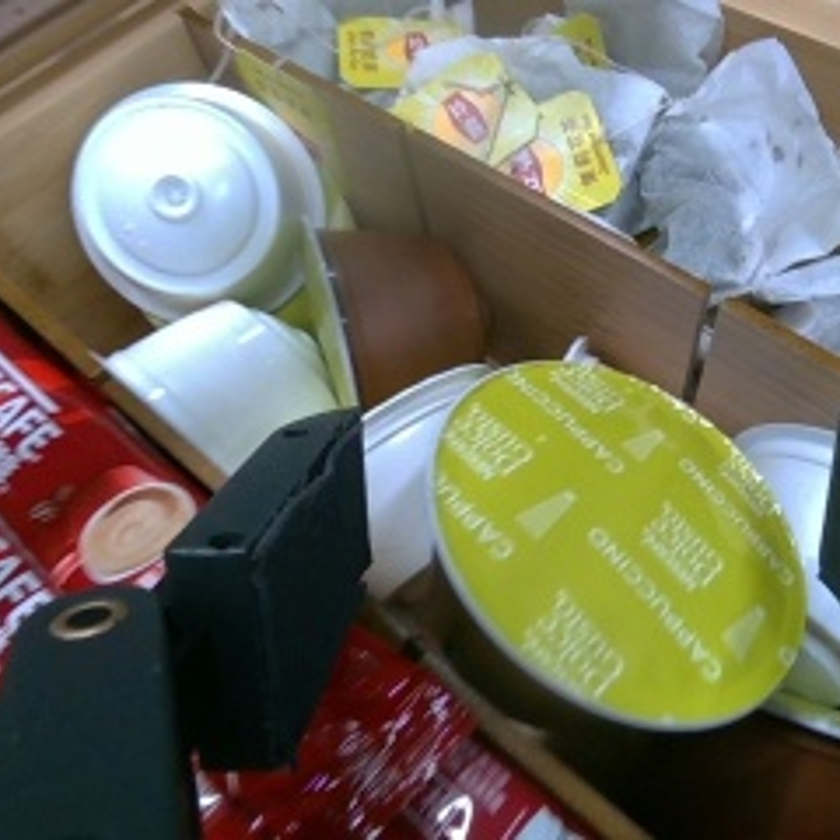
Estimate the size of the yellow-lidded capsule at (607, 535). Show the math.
Real size ≈ 5.1 cm
Endpoints: (466, 394), (765, 694)
Size in pixels = √((765 − 466)² + (694 − 394)²) = 424 px
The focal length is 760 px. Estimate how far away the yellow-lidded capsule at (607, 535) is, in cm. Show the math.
Depth = focal length × real size ÷ size in pixels = 760 × 5.1 ÷ 424 = 9.1 cm
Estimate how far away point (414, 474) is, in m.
0.132
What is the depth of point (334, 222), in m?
0.173
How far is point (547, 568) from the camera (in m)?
0.086
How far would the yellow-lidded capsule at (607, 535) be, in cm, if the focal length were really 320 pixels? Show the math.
Depth = focal length × real size ÷ size in pixels = 320 × 5.1 ÷ 424 = 3.8 cm
